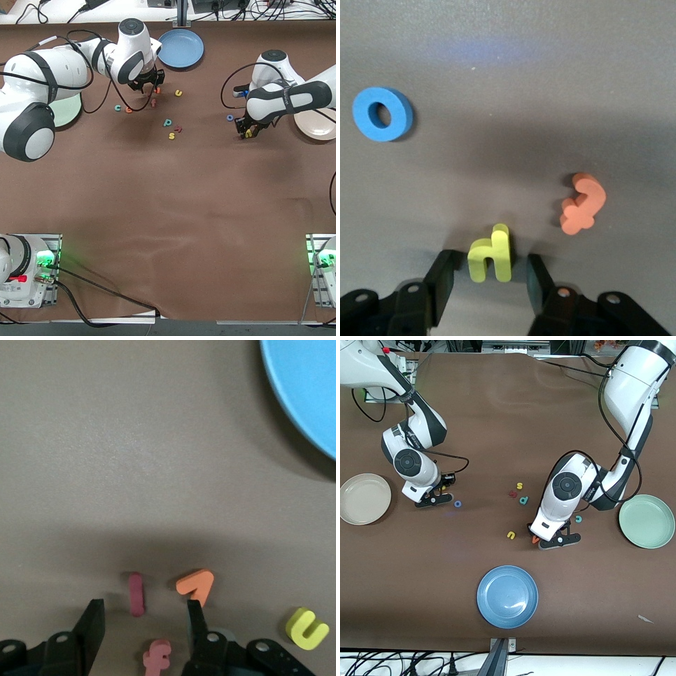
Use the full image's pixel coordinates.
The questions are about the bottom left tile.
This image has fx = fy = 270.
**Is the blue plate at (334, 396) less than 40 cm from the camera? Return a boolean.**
True

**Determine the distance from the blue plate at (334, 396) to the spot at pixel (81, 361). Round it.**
17 cm

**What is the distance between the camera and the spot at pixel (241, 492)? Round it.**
19 cm

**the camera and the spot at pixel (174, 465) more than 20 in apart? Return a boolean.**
False

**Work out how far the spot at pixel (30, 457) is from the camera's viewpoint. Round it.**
17 cm

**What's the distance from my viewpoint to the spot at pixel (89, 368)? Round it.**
17 cm

